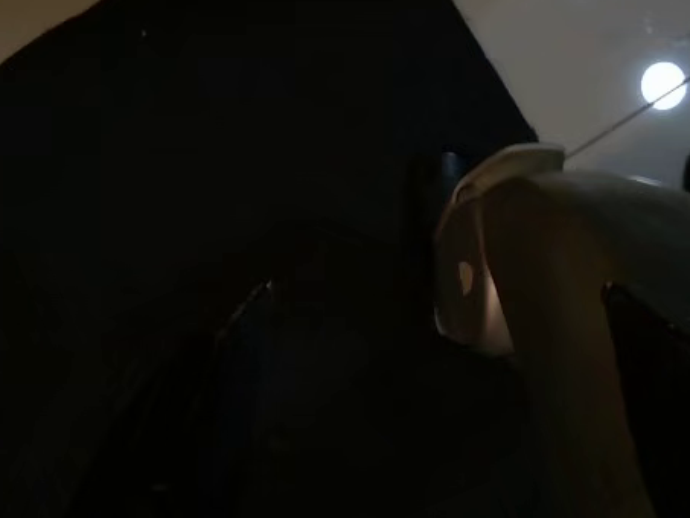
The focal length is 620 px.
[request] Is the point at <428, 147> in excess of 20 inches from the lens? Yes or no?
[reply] Yes.
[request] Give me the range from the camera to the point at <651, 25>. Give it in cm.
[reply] 57.9 centimetres.
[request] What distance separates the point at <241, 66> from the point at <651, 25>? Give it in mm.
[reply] About 407 millimetres apart.
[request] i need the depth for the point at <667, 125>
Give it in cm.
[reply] Estimated at 60.1 centimetres.
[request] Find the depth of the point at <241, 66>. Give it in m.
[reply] Approximately 0.602 metres.
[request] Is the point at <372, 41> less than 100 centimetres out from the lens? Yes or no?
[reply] Yes.
